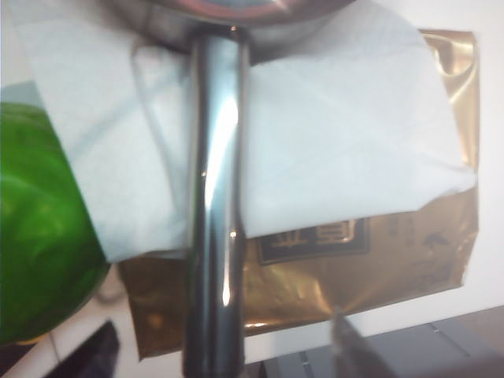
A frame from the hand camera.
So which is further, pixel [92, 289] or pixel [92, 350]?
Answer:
pixel [92, 289]
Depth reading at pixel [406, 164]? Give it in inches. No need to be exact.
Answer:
5 in
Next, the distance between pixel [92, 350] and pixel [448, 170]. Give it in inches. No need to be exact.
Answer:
5 in
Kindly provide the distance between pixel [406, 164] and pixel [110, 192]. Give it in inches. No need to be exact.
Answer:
4 in
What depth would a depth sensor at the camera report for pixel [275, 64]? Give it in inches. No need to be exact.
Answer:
5 in
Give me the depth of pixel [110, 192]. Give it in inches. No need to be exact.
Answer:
5 in
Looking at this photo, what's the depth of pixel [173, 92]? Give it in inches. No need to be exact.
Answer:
5 in
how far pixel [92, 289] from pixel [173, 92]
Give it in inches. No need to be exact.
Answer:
3 in
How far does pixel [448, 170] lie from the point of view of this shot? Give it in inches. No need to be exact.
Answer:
5 in
